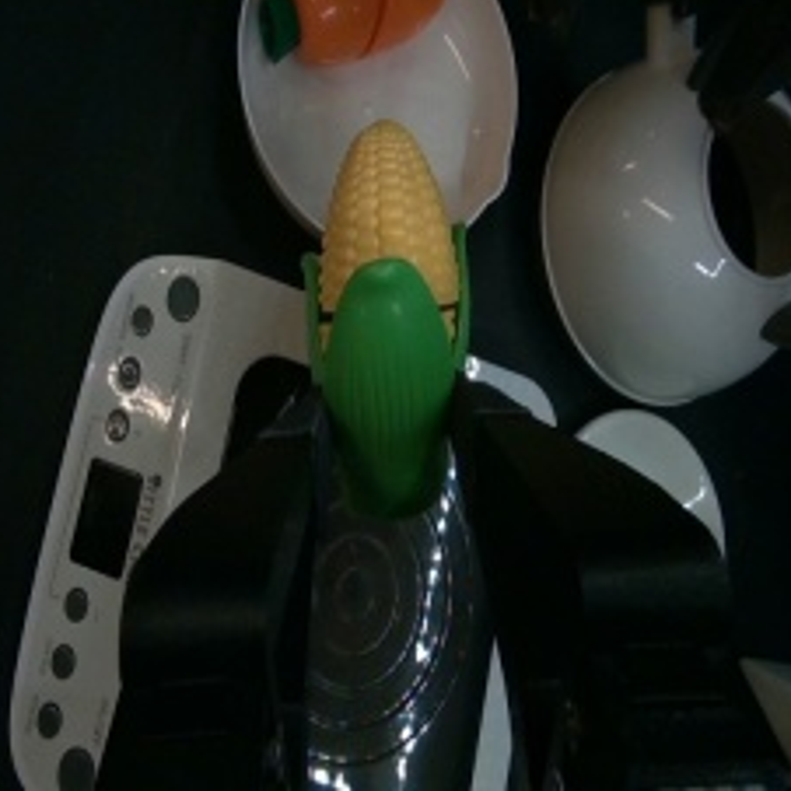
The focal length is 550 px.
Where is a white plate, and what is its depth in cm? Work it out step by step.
Pixel: (453, 82)
Edge pixels: (239, 67), (511, 54)
Size in pixels = sqrt((511 - 239)^2 + (67 - 54)^2) = 272 px
Real size ≈ 11.7 cm
Distance from the camera = focal length * real size / size in pixels = 550 * 11.7 / 272 = 23.7 cm
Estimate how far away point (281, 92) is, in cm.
23.9
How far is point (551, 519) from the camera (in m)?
0.08
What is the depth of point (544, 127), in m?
0.28
